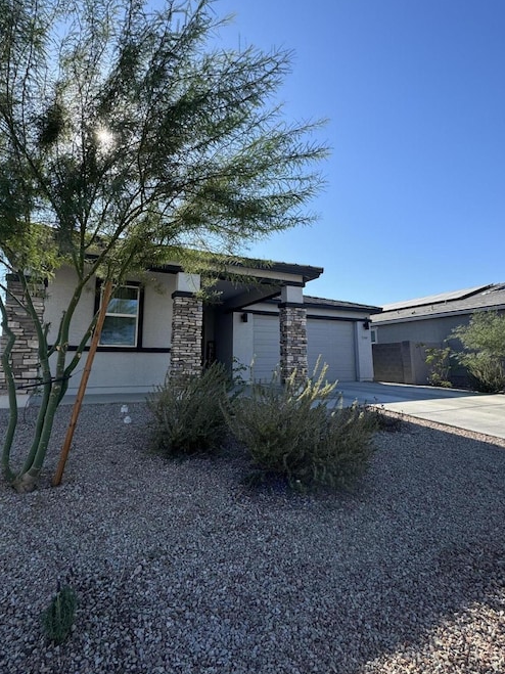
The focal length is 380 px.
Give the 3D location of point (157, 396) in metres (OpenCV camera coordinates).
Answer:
(-1.24, 0.75, 4.97)

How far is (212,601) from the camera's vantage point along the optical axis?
2415mm

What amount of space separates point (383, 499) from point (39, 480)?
11.1 feet

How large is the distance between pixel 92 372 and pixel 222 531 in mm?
6422

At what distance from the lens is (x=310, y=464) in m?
3.99

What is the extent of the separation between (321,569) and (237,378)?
13.7ft

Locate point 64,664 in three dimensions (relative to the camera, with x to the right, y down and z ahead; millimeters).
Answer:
(-906, 1562, 1923)

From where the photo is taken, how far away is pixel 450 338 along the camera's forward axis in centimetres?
1498

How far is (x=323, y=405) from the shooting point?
13.6ft

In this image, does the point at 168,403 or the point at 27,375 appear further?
the point at 27,375

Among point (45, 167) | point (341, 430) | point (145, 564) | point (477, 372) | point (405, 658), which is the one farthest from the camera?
point (477, 372)

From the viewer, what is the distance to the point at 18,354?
22.1ft

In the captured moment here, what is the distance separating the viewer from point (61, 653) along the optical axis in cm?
198

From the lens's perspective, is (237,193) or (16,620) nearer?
(16,620)

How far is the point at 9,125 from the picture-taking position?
3017 mm

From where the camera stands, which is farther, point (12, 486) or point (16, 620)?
point (12, 486)

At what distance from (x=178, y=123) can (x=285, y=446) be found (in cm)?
319

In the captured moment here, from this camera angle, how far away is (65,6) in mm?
2926

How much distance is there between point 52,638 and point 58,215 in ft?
9.58

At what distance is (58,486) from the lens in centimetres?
372

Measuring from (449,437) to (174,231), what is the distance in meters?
5.31

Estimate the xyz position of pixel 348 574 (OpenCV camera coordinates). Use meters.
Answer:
(0.66, 1.63, 2.77)

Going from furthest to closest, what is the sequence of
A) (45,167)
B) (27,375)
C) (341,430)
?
1. (27,375)
2. (341,430)
3. (45,167)
